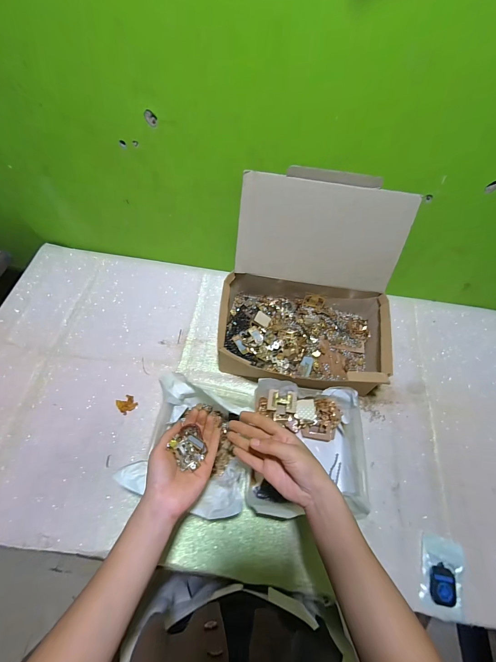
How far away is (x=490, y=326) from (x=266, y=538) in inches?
26.43

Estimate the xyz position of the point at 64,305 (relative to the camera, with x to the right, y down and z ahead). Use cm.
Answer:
(-41.9, -5.9, 66.5)

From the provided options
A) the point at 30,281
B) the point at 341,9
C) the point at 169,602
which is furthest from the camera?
the point at 30,281

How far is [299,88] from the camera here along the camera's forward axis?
397 mm

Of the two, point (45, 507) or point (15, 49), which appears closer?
point (15, 49)

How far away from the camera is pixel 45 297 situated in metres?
0.662

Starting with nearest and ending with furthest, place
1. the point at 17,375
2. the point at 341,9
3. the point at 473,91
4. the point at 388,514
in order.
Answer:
the point at 341,9 < the point at 473,91 < the point at 388,514 < the point at 17,375

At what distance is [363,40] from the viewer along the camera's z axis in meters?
0.341

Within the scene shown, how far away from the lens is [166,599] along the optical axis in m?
0.464

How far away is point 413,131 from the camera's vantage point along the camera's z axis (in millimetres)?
420

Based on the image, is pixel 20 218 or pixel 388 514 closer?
pixel 388 514

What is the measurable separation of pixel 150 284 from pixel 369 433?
59.0 cm

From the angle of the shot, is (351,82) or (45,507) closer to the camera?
(351,82)

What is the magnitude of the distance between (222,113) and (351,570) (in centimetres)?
62.2

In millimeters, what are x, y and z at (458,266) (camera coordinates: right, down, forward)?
(463, -143, 626)

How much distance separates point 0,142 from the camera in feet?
1.746

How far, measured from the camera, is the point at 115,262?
726 mm

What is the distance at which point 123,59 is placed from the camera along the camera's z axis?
1.296 feet

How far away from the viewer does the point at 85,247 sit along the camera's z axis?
73.2 centimetres

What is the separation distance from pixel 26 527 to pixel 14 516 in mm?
30

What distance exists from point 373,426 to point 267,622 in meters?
0.361

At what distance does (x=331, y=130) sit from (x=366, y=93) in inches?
2.36

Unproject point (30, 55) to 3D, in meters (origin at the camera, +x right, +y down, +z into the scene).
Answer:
(-0.301, -0.382, 0.400)
